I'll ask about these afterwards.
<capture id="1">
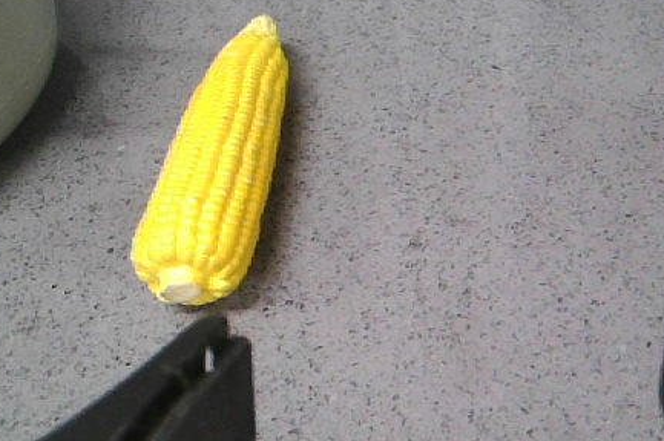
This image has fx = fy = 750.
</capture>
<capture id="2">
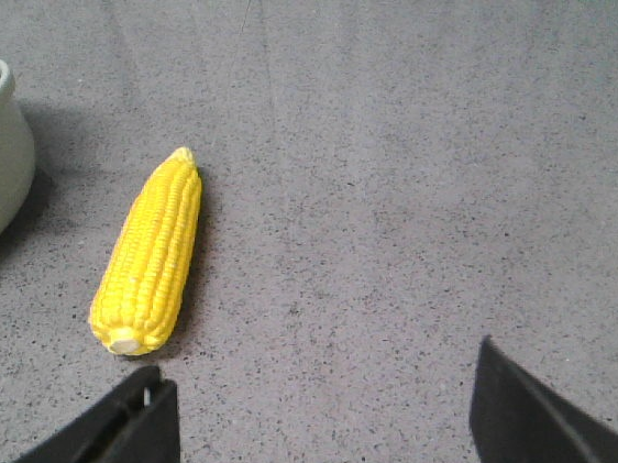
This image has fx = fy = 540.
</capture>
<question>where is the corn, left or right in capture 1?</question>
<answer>left</answer>
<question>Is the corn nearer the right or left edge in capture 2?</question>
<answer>left</answer>
